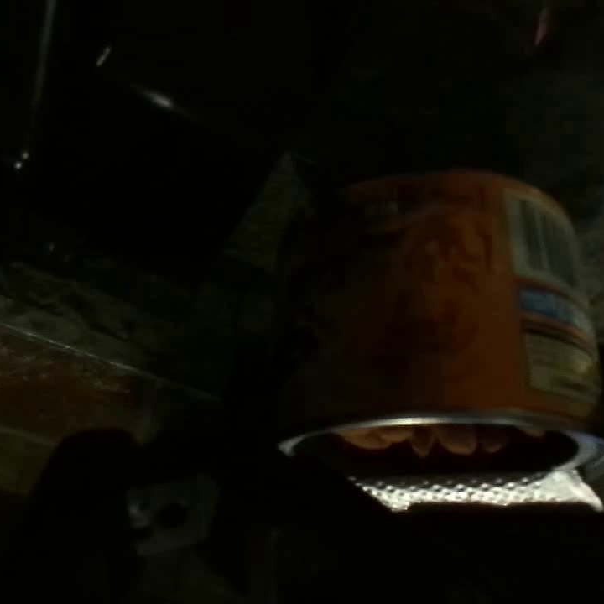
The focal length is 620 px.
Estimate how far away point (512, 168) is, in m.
0.192
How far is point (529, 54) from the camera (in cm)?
16.2
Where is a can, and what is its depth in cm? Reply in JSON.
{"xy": [436, 296], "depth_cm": 12.4}
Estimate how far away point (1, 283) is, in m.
0.274
